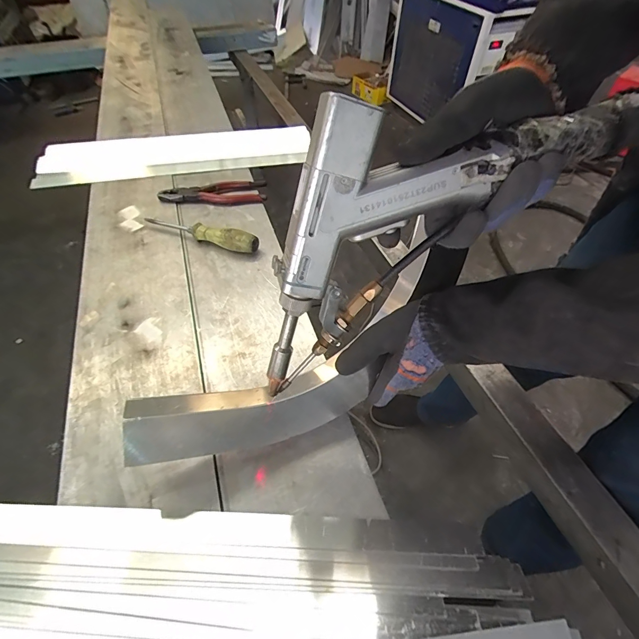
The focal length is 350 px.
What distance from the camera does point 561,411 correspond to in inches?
43.55

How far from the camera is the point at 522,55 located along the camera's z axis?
255 millimetres

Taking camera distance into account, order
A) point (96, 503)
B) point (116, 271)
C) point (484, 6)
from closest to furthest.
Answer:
point (96, 503), point (116, 271), point (484, 6)

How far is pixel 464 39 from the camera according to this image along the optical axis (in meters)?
1.634

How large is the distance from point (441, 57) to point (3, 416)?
2.387 metres

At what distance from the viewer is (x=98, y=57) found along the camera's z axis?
172.4 cm

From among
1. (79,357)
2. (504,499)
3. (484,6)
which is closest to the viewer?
(79,357)

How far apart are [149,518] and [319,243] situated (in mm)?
305

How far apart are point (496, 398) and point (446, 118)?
17.38 inches

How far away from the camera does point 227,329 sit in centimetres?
46.7

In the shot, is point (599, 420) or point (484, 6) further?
point (484, 6)

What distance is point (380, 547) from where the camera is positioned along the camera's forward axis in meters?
0.314

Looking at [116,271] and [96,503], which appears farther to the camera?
[116,271]

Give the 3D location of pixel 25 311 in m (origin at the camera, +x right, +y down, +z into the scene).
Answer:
(-1.074, -0.030, 1.276)

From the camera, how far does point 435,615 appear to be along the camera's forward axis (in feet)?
0.921

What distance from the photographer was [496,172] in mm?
246

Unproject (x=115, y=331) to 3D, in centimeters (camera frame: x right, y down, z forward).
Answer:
(-27.1, 1.7, 46.4)

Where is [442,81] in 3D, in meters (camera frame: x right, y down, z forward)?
(0.641, -1.237, 1.817)

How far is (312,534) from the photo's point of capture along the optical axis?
325 millimetres

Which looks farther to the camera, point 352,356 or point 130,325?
point 130,325

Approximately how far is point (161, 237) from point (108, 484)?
1.262ft

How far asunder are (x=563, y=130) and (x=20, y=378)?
149.0cm

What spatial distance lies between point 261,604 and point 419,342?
0.261 metres
